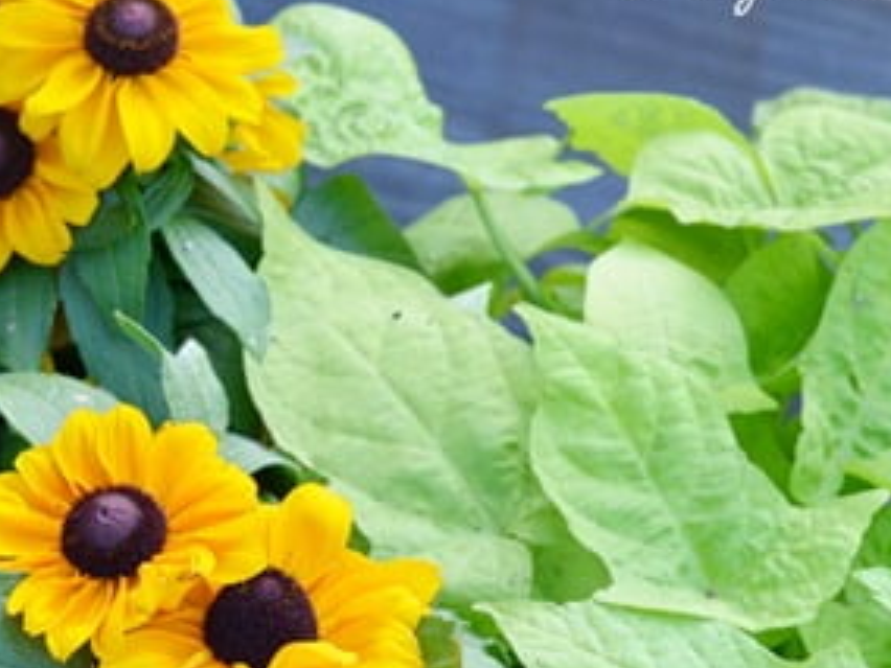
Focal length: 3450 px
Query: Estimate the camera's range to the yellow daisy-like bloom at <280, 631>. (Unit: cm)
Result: 60.0 cm
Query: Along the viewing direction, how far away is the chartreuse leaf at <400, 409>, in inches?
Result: 27.7 in
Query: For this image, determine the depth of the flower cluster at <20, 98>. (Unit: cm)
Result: 67.7 cm
